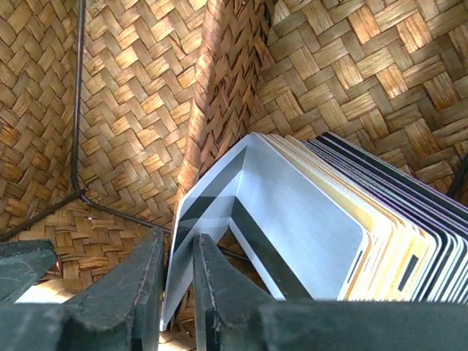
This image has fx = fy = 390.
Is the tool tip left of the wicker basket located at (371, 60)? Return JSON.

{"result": true}

